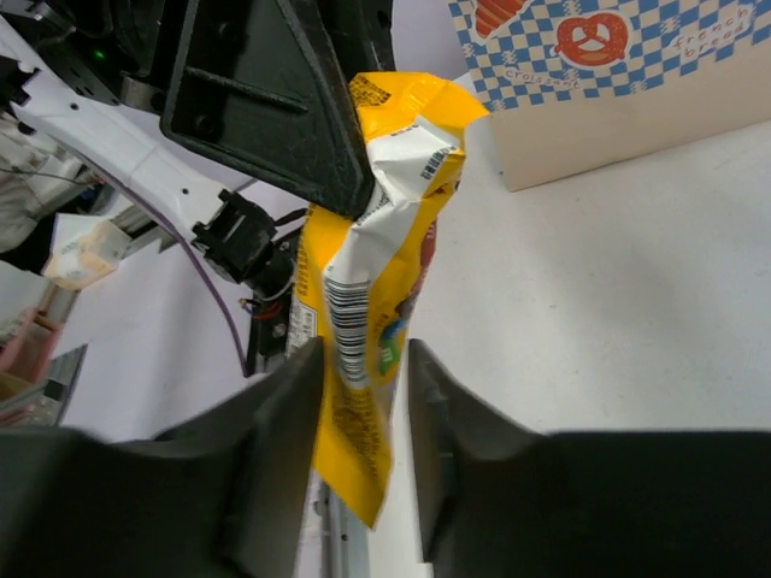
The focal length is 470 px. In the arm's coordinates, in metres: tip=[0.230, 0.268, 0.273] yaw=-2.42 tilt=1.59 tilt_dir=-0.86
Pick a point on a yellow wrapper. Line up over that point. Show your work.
Yellow wrapper: at (363, 270)
Where the gripper would land: (365, 348)
Error right in the picture ~ 0.016 m
Error up in the picture ~ 0.000 m
Picture right, in the arm's axes = (cos(yaw), sin(yaw)) = (cos(-2.42), sin(-2.42)) = (-0.751, -0.661)
Picture up, in the arm's axes = (-sin(yaw), cos(yaw)) = (0.661, -0.751)
Move = error right * picture right + error up * picture up = 0.016 * (-0.751, -0.661) + 0.000 * (0.661, -0.751) = (-0.012, -0.011) m
Goal = tip + move = (0.230, 0.268) + (-0.012, -0.011) = (0.218, 0.257) m
Distance to move = sqrt((-0.012)**2 + (-0.011)**2) = 0.016 m
Lined up before moving (within 0.02 m)? 0.016 < 0.02, so yes
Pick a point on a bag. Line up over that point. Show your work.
Bag: at (590, 83)
Where the gripper would land: (365, 348)
Error right in the picture ~ 0.133 m
Error up in the picture ~ 0.313 m
Picture right, in the arm's axes = (cos(yaw), sin(yaw)) = (cos(-2.42), sin(-2.42)) = (-0.751, -0.661)
Picture up, in the arm's axes = (-sin(yaw), cos(yaw)) = (0.661, -0.751)
Move = error right * picture right + error up * picture up = 0.133 * (-0.751, -0.661) + 0.313 * (0.661, -0.751) = (0.107, -0.323) m
Goal = tip + move = (0.230, 0.268) + (0.107, -0.323) = (0.337, -0.055) m
Distance to move = sqrt(0.107**2 + (-0.323)**2) = 0.340 m
Lined up before moving (within 0.02 m)? 0.340 >= 0.02, so no
